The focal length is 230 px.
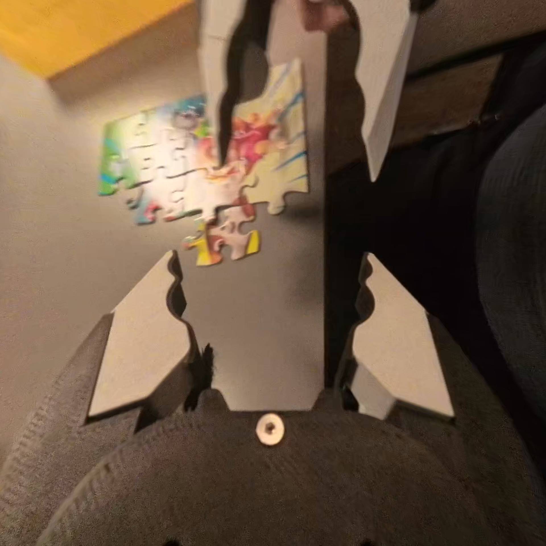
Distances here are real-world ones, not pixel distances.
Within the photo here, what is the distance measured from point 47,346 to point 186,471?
11.78 inches

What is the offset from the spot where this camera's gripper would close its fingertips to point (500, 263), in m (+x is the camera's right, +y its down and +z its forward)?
(0.162, 0.009, 0.011)

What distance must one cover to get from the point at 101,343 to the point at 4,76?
1.920 feet

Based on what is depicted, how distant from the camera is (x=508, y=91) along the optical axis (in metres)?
0.230

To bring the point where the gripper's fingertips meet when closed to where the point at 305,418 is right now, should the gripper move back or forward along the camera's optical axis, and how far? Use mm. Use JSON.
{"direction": "back", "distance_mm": 100}

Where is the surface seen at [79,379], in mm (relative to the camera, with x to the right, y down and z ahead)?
(-53, 30, 63)

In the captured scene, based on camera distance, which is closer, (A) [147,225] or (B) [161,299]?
(B) [161,299]

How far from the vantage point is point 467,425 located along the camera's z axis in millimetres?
55

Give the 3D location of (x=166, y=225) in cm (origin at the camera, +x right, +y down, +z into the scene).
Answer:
(-10.4, -4.6, 22.3)

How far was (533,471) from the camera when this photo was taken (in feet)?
0.547

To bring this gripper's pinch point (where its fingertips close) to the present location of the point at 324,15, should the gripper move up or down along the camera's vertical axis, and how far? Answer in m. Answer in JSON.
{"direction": "up", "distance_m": 0.153}

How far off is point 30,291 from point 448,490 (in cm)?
38.3

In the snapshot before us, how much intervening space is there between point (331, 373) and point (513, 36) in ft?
1.185

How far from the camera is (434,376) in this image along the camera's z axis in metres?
0.065

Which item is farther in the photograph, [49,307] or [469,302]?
[49,307]

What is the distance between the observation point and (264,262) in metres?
0.188

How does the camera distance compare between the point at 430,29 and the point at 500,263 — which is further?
the point at 430,29

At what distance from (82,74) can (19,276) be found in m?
0.276

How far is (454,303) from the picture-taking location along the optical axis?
0.645 ft

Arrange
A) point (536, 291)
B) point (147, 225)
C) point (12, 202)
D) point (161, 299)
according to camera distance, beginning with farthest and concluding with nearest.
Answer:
point (12, 202), point (147, 225), point (536, 291), point (161, 299)

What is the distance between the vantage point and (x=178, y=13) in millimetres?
271

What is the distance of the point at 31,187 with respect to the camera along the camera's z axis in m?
0.296

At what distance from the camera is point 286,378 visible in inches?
6.58

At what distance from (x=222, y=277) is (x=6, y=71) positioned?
53.6cm

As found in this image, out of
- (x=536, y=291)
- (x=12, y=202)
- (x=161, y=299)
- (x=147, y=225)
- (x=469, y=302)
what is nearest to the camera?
(x=161, y=299)

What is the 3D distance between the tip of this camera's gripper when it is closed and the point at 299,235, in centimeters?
4.0

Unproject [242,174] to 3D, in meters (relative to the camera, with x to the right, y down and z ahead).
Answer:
(-0.027, -0.089, 0.207)
